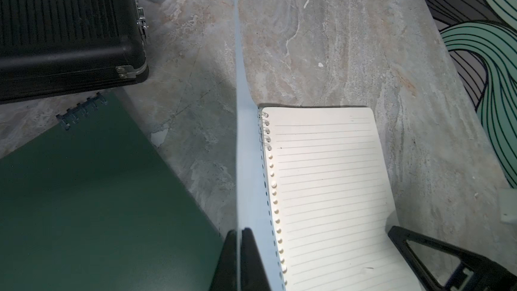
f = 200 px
**Question:** How far off is the black case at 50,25 from the hand's fingertips? [inches] A rough figure will do.
**Answer:** 8

**Question:** Along the approach direction, how far must the gripper still advance to reach the beige notebook at 332,207? [inches] A rough figure will do.
**Answer:** 4

**Question:** Looking at the image, how far left or right of the fingertips is the beige notebook at 332,207? [inches] A rough figure will do. Use signs: + is right.
**Answer:** 4

**Question:** teleop check: sideways distance from claw to the dark green notebook at 80,219? [inches] A rough figure will do. Use signs: + is right.
**Answer:** -6

